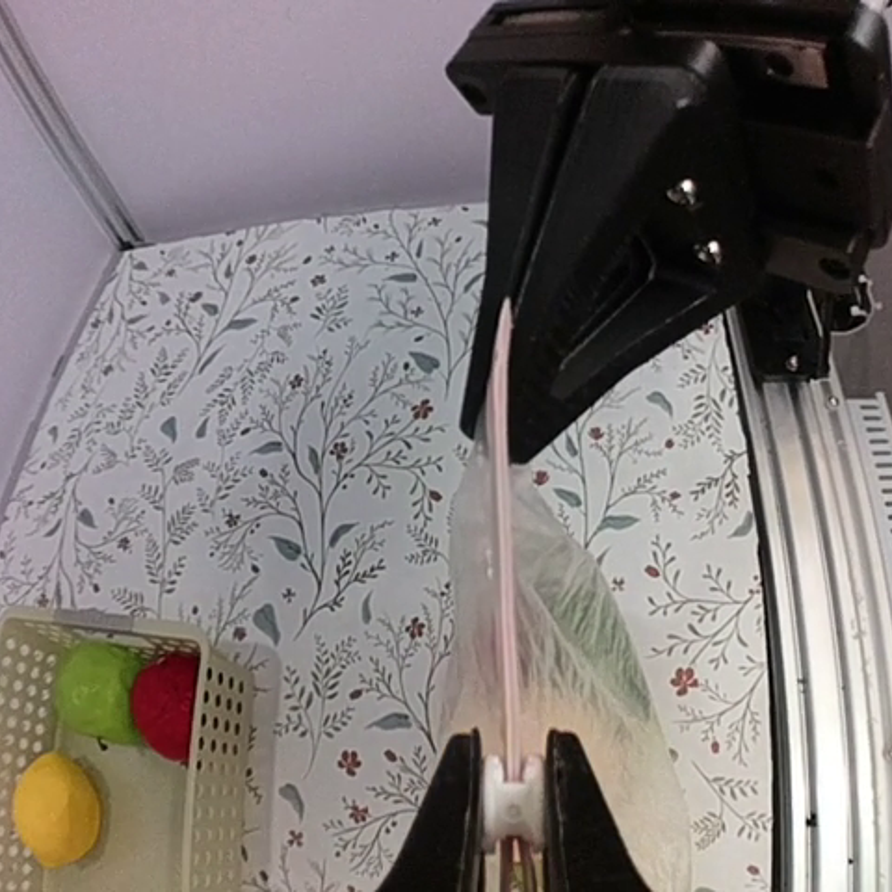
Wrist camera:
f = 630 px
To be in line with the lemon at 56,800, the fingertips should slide 0.32 metres to the left.
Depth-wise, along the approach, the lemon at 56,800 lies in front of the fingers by 0.11 metres.
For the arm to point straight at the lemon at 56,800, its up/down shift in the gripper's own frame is 0.28 metres down.
